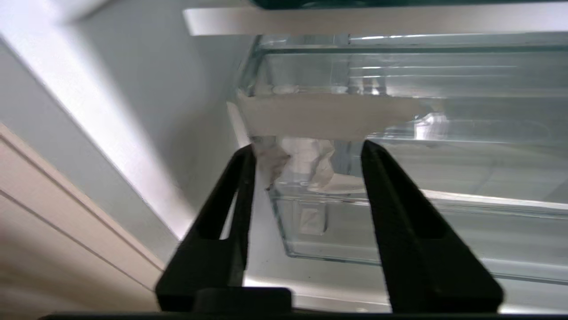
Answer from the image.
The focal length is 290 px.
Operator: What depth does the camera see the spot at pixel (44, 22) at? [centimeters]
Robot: About 7.1 centimeters
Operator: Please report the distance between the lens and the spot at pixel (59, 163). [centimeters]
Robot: About 10.7 centimeters
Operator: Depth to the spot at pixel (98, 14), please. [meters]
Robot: About 0.076 meters
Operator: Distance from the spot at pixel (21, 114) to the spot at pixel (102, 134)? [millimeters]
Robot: About 21 millimeters
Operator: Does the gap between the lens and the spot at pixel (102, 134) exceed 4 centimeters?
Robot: Yes
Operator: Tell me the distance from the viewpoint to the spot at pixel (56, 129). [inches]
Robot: About 3.7 inches
